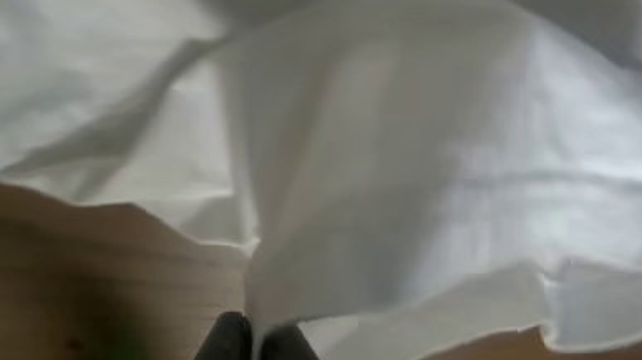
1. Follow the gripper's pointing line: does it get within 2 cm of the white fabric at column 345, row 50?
no
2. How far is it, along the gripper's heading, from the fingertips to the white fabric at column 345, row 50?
Looks like 9.1 cm.
